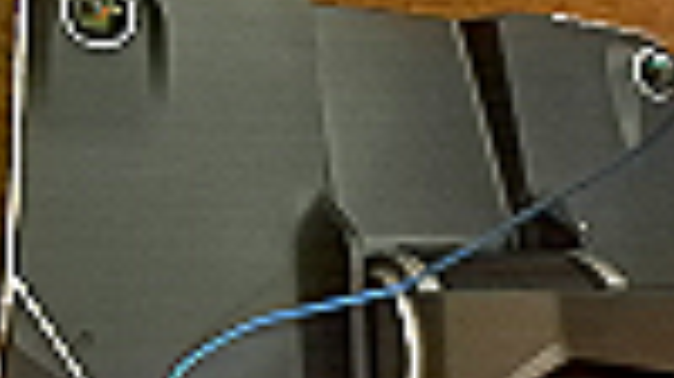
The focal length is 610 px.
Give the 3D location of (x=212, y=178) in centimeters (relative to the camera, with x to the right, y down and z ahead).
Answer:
(-9.1, -0.7, 44.0)

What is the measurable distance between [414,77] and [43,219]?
354mm

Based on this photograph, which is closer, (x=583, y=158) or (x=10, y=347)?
(x=10, y=347)

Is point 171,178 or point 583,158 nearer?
point 171,178

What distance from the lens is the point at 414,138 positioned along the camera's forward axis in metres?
0.568

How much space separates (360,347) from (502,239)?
21.1 centimetres

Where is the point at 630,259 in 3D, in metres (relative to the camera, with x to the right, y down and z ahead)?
(0.272, 0.067, 0.593)

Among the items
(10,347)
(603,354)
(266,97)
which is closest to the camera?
(603,354)

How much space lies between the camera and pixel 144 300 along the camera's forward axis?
40.0cm

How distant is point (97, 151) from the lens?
41.6 cm

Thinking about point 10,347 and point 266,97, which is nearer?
point 10,347

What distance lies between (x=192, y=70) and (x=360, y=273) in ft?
0.653

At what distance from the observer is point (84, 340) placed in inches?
15.02

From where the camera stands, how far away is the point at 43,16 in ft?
1.391

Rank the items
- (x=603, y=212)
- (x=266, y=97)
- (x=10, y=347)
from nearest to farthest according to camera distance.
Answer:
1. (x=10, y=347)
2. (x=266, y=97)
3. (x=603, y=212)

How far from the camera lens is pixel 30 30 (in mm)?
420

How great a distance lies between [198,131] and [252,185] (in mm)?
57

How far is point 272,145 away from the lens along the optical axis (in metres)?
0.465

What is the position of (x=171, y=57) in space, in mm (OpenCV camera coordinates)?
(-125, -99, 456)

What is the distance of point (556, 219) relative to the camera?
0.563 metres

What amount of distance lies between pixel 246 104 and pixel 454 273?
7.83 inches

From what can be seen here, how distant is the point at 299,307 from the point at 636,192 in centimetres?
37.5

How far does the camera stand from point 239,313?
417 mm
